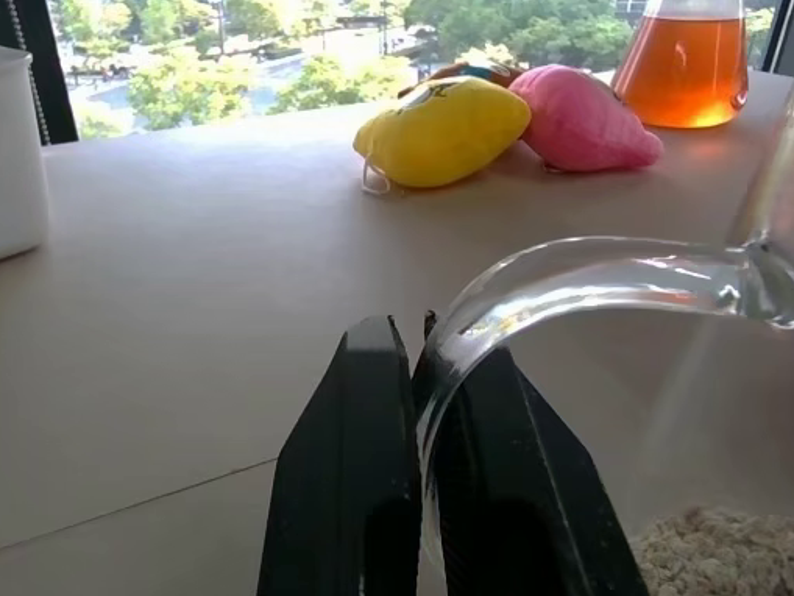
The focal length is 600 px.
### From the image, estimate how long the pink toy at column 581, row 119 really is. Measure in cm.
8.5 centimeters

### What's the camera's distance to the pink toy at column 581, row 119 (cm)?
34.9 centimeters

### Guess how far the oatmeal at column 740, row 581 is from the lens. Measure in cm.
11.9 centimeters

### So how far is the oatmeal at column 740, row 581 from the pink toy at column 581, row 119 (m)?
0.285 meters

